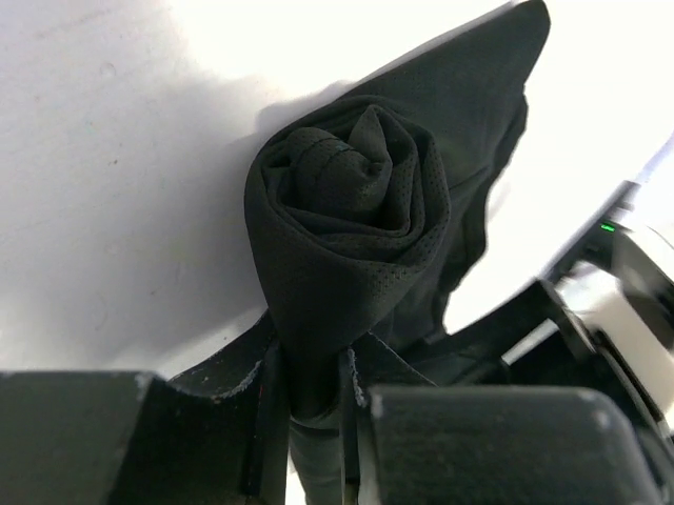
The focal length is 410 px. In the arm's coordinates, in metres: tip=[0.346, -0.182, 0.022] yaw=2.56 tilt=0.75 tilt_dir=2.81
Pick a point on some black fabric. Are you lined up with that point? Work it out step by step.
Black fabric: pixel (365, 194)
Spot straight below the gripper: (296, 284)
Error right in the image ≈ 0.001 m
Error up in the image ≈ 0.055 m
Image right, in the arm's axes = (cos(yaw), sin(yaw)) = (cos(2.56), sin(2.56)) = (-0.836, 0.549)
Image up, in the arm's axes = (-sin(yaw), cos(yaw)) = (-0.549, -0.836)
Move = error right × image right + error up × image up = 0.001 × (-0.836, 0.549) + 0.055 × (-0.549, -0.836) = (-0.031, -0.045) m
New position = tip + move = (0.346, -0.182) + (-0.031, -0.045) = (0.315, -0.227) m
Distance to move = √((-0.031)² + (-0.045)²) = 0.055 m
Lined up (within 0.02 m)? 0.055 ≥ 0.02, so no
